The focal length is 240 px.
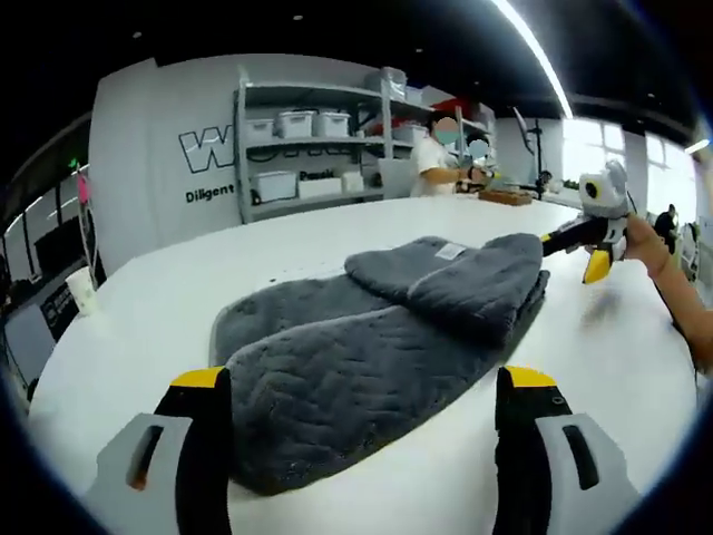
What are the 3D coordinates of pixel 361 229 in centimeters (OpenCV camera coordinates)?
(0.1, -9.6, 59.7)

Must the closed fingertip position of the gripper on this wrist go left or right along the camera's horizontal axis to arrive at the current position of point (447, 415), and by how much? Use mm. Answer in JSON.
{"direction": "right", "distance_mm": 58}

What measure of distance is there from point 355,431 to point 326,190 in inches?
94.94

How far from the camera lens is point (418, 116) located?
2912mm

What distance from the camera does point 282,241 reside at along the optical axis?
0.54m

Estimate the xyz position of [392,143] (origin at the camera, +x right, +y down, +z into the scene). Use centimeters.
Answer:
(35.1, -138.1, 237.5)

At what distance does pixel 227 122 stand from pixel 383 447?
108.05 inches

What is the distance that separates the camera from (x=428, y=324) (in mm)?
208

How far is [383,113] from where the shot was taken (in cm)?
216.1

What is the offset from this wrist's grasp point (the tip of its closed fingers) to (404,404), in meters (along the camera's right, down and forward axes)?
(0.030, 0.037, 0.007)

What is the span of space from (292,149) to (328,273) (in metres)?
2.51

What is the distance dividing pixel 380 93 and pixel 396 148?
0.85m

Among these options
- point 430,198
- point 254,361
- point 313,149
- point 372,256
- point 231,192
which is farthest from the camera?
point 313,149

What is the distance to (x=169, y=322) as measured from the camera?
8.96 inches

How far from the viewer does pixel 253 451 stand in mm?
96

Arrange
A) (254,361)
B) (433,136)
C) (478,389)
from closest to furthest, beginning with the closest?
(478,389), (254,361), (433,136)

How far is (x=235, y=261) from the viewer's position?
0.43 metres

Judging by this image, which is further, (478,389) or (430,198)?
(430,198)

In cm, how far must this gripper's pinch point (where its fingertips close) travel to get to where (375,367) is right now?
5.1

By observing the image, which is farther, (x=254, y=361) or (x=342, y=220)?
(x=342, y=220)

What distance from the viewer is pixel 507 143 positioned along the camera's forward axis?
4353 mm

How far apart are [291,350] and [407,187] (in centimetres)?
175.8

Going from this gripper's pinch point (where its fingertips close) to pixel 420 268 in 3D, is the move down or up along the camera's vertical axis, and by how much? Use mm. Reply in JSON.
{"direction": "up", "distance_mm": 49}

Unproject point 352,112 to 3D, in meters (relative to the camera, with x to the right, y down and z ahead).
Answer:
(-0.113, -2.010, 2.601)

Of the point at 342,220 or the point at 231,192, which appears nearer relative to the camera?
the point at 342,220

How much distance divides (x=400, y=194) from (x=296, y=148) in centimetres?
143.8

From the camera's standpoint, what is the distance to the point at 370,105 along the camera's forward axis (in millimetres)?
2524
